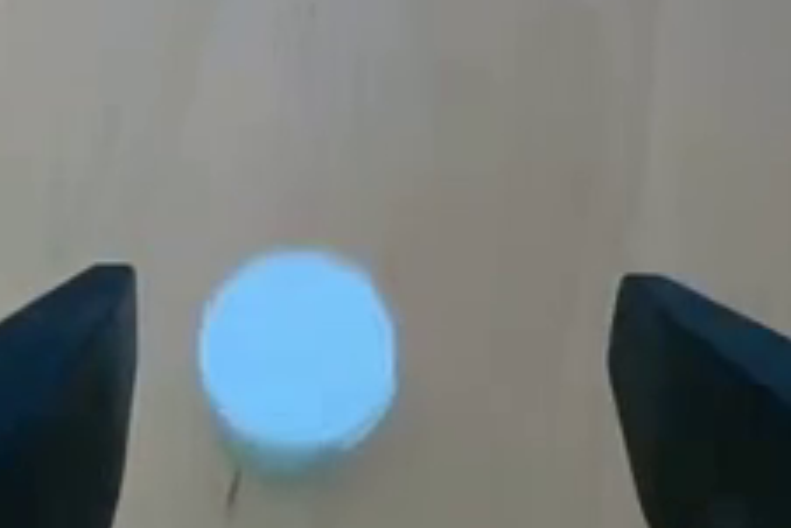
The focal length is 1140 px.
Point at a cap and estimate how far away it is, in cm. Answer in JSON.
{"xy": [295, 358], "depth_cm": 15.0}
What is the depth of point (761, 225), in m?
0.225
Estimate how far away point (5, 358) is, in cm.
8.1
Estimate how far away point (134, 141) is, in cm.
22.8
